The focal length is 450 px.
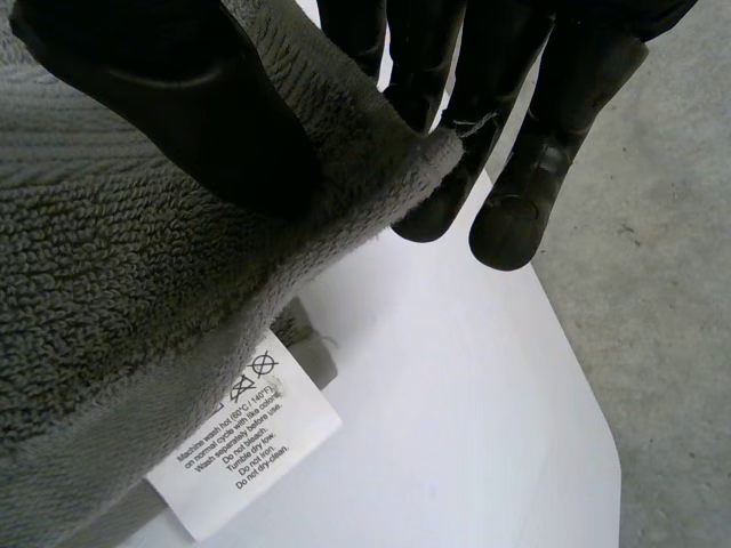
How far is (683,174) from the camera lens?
17.70 inches

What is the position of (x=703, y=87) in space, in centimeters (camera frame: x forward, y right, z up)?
(43.0, 32.9, 17.7)

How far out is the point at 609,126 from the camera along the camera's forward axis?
1.559ft

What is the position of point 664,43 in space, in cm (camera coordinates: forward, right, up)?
(43.9, 29.8, 22.3)

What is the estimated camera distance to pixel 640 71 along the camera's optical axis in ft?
1.49

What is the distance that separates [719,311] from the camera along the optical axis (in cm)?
45.5

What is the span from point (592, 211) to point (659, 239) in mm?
72

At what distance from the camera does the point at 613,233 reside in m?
0.49

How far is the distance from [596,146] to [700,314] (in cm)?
20.6

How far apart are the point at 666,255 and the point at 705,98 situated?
6.12 inches

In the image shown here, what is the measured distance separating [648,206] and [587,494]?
0.970 feet

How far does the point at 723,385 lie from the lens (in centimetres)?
46.4

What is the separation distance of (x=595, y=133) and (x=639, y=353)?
0.816ft

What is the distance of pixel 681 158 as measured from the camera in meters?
0.45

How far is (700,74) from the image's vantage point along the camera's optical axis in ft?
1.41

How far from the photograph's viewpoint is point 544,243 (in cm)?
53.0

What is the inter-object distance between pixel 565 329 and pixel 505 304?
0.15 m

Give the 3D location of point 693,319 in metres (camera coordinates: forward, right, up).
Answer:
(0.467, 0.348, -0.051)
